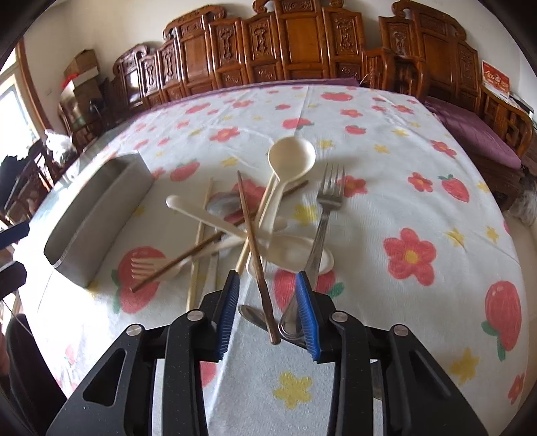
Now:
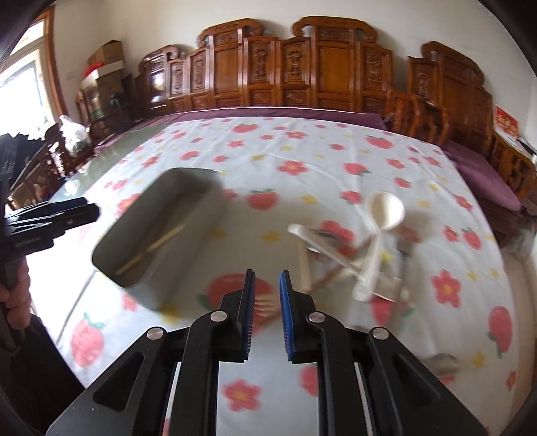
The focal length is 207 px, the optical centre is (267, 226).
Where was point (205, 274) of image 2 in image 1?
[120, 251]
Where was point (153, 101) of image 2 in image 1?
[131, 100]
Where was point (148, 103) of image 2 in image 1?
[127, 104]
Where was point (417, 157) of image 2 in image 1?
[383, 106]
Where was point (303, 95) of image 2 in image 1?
[273, 69]
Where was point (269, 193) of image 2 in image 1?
[191, 164]
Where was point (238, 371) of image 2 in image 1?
hidden
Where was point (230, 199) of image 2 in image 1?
[158, 176]
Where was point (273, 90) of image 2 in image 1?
[242, 69]
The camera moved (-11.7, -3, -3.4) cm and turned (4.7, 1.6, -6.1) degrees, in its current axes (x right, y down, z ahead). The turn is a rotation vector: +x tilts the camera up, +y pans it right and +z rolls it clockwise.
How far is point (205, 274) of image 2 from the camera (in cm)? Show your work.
Same point in image 1: (120, 251)
Lens distortion: too large to triangulate
Depth by eye ~ 23.6 cm
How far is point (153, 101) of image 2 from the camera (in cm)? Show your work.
Same point in image 1: (131, 100)
Lens distortion: too large to triangulate
Depth by eye ~ 137.9 cm
